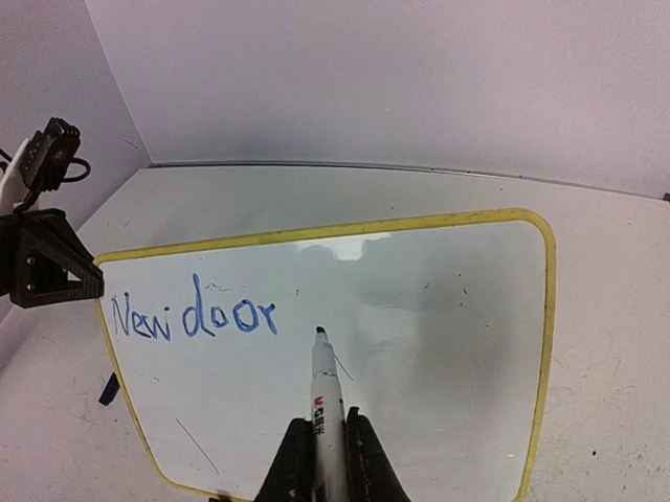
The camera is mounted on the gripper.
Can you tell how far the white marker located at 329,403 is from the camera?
Roughly 0.099 meters.
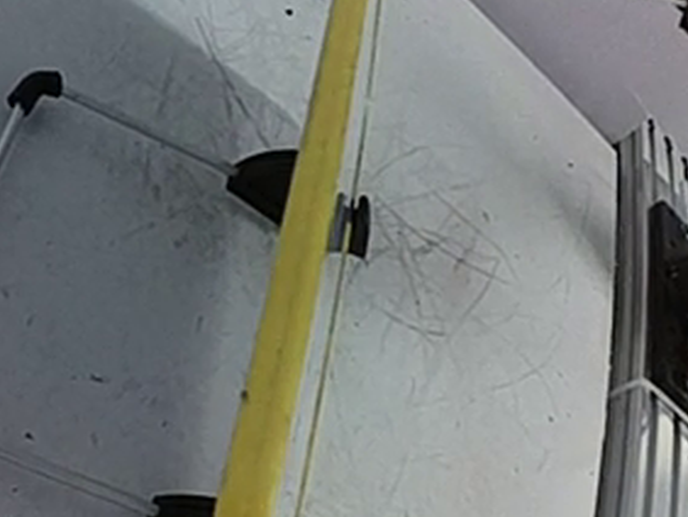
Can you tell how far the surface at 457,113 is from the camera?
Roughly 0.548 meters.
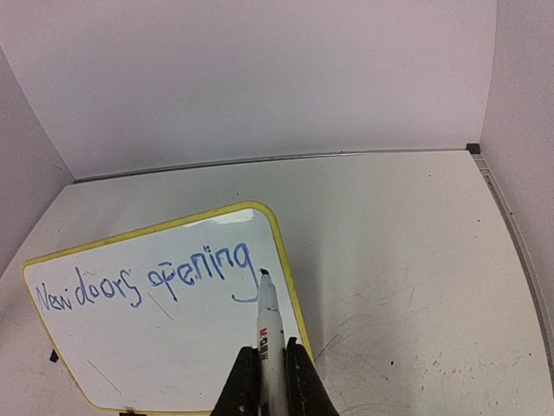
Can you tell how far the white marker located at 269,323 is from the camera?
Roughly 0.102 meters.
